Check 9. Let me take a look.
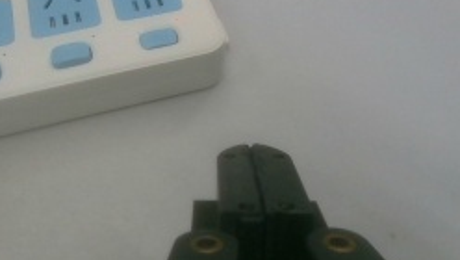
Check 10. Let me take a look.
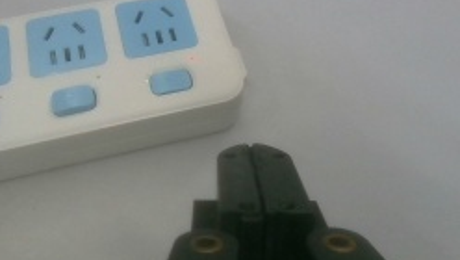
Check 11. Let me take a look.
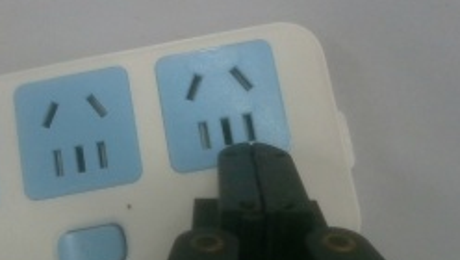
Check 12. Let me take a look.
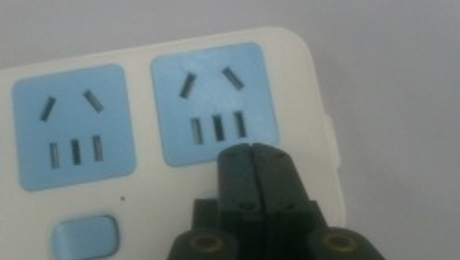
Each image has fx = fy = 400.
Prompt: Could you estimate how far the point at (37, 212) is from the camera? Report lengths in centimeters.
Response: ~11.0 cm

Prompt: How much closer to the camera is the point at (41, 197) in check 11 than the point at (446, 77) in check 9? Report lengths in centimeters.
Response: 12.4 cm

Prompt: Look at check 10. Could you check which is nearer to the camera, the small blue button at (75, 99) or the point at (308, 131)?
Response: the small blue button at (75, 99)

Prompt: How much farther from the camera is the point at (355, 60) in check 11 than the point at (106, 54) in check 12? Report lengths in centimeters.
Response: 2.6 cm

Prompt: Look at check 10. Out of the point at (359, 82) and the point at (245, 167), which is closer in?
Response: the point at (245, 167)

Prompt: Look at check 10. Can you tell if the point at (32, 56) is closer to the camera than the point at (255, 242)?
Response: nope

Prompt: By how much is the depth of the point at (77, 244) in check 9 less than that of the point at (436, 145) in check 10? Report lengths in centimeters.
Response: 3.5 cm

